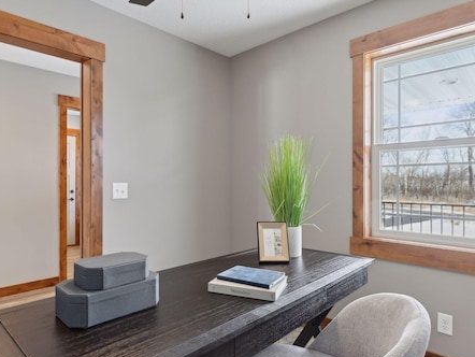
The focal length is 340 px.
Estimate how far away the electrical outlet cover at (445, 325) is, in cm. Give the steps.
Edge pixels: (445, 313), (445, 334)
Actual span ~ 13.5 cm
Span in pixels = 334 - 313 = 21 px
Depth = focal length * actual span / span in pixels = 340 * 13.5 / 21 = 218.6 cm
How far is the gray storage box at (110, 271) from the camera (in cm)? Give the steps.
Edge pixels: (73, 277), (148, 265)
Actual span ~ 21.0 cm
Span in pixels = sqrt((148 - 73)**2 + (277 - 265)**2) = 76 px
Depth = focal length * actual span / span in pixels = 340 * 21.0 / 76 = 93.9 cm
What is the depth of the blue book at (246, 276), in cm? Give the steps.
Edge pixels: (222, 271), (280, 281)
Actual span ~ 21.0 cm
Span in pixels = sqrt((280 - 222)**2 + (281 - 271)**2) = 59 px
Depth = focal length * actual span / span in pixels = 340 * 21.0 / 59 = 121.0 cm
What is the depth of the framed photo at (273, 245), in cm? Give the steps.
Edge pixels: (273, 221), (273, 263)
Actual span ~ 20.1 cm
Span in pixels = 263 - 221 = 42 px
Depth = focal length * actual span / span in pixels = 340 * 20.1 / 42 = 162.7 cm
